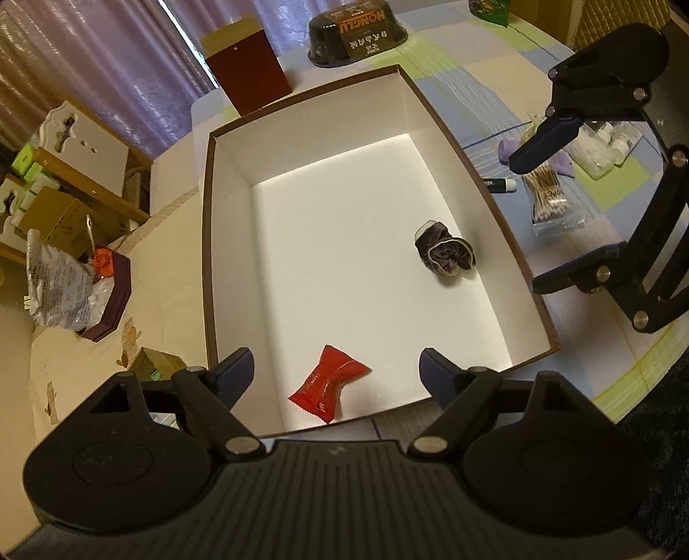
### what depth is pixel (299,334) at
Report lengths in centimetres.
~34.0 centimeters

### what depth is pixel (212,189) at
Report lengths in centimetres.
~31.5 centimeters

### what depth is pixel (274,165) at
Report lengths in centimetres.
~41.7 centimeters

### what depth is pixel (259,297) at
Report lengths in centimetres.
~35.6 centimeters

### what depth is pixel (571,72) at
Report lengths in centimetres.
~11.5 centimeters

